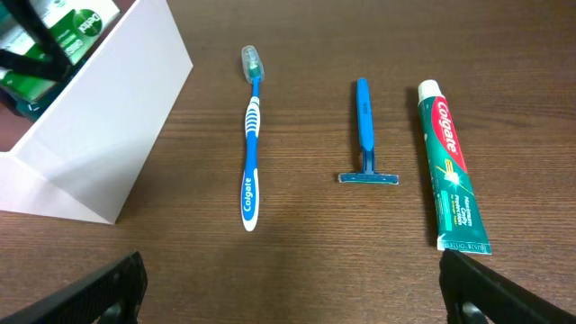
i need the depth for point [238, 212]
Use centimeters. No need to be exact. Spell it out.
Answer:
twenty-two centimetres
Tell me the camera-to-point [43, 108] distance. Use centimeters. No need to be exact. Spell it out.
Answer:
twenty-seven centimetres
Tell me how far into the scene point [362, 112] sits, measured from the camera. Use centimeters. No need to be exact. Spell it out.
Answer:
twenty-five centimetres
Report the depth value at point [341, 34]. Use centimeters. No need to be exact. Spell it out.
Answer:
thirty-four centimetres
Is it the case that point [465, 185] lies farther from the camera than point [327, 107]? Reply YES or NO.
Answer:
NO
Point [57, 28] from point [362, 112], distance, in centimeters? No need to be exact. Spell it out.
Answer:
twenty-six centimetres
